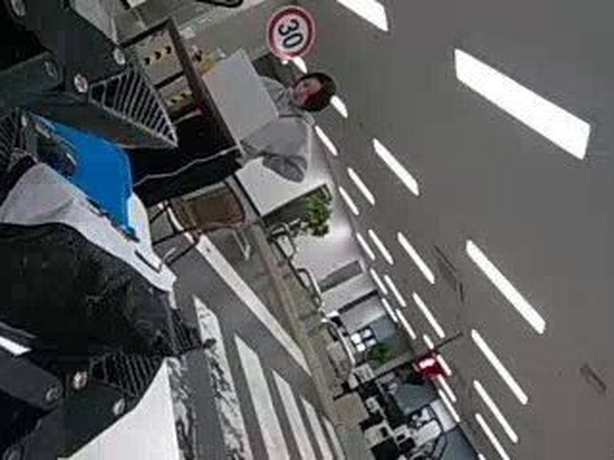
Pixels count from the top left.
depth reading for pixel (340,276) - 6.73 m.
pixel (565,146) or pixel (235,64) in front - Pixel (235,64).
range to pixel (591,20) - 2.02 m.
estimated depth of pixel (597,240) - 2.73 m.
distance camera to pixel (240,286) - 5.20 m.
spatial distance pixel (591,20) to pixel (565,146) - 0.72 m.
depth reading for pixel (146,434) - 0.51 m.
